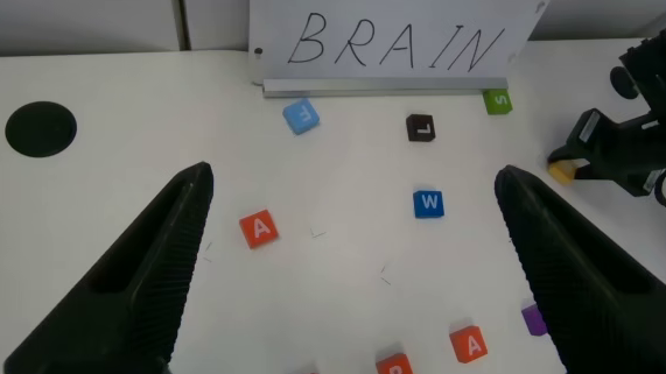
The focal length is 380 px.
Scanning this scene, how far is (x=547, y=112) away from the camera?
1.790ft

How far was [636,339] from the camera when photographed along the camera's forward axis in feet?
0.211

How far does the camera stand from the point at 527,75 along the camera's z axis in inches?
21.82

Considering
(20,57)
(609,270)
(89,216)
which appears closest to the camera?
(609,270)

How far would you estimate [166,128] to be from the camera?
1.269ft

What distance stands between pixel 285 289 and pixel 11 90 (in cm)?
33.2

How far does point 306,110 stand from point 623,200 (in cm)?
46.9

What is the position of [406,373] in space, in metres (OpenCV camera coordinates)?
(0.072, 0.184, 0.370)

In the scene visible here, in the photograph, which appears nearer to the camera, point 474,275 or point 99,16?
point 99,16

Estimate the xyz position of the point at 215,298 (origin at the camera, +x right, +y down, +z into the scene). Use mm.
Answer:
(-112, 107, 354)

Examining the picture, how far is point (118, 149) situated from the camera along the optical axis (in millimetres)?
368

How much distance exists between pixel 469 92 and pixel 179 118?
1.204 ft

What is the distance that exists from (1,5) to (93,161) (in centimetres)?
15.5

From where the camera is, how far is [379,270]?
16.09 inches

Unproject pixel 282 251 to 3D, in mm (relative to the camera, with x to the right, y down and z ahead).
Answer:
(-52, 66, 385)

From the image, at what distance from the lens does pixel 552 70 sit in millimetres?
572

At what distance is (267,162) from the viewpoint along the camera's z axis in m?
0.407

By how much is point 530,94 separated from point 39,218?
611 millimetres

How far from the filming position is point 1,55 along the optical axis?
374mm

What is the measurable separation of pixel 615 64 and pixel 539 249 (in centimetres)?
69.8

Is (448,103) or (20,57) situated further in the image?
(448,103)

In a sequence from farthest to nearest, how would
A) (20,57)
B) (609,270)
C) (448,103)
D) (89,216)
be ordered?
(448,103), (20,57), (89,216), (609,270)

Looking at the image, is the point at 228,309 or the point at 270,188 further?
the point at 270,188
